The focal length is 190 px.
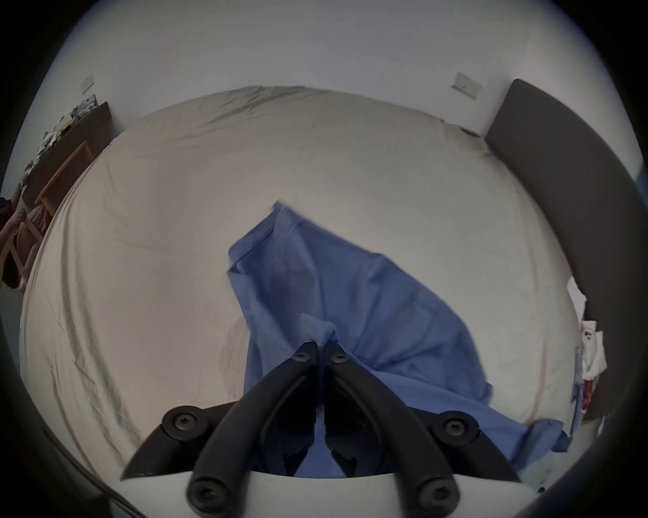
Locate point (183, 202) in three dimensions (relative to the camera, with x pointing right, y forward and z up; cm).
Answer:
(-20.7, 22.4, 8.5)

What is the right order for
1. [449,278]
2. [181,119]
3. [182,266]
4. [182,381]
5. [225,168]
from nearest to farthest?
1. [182,381]
2. [182,266]
3. [449,278]
4. [225,168]
5. [181,119]

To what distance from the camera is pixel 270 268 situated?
0.192m

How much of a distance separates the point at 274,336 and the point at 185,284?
114 mm

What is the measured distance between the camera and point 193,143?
31.5 cm

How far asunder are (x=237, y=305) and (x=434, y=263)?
233 millimetres

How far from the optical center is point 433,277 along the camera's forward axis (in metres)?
0.210

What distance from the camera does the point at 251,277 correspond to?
0.181 meters

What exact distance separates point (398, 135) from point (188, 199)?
1.648 ft

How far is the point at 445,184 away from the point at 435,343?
32.2 cm

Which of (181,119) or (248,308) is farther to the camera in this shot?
(181,119)

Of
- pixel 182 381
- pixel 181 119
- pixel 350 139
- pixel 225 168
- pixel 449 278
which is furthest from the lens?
pixel 181 119

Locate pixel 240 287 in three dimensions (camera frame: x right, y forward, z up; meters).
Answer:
(-0.081, 0.174, -0.027)

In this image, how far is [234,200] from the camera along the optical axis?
234 mm

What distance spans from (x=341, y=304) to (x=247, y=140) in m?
0.364

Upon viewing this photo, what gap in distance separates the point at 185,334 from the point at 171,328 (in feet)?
0.059

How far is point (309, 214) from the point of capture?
0.765 feet

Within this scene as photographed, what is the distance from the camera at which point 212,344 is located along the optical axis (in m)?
0.146

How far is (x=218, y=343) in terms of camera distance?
0.147 meters

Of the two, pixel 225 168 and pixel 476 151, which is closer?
pixel 225 168

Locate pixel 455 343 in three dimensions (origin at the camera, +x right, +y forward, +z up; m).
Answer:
(0.143, 0.166, -0.091)

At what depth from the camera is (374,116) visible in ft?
1.570

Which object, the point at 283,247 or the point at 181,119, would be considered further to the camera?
the point at 181,119
